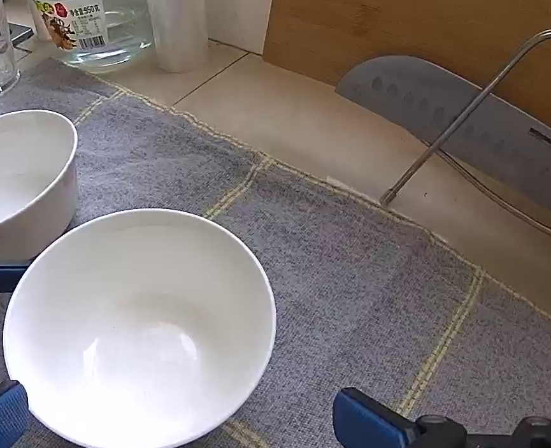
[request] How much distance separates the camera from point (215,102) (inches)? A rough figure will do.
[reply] 14
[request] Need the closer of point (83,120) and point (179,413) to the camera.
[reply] point (179,413)
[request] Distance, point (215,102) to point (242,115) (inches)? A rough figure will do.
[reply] 1
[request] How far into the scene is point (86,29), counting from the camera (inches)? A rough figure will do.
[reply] 14
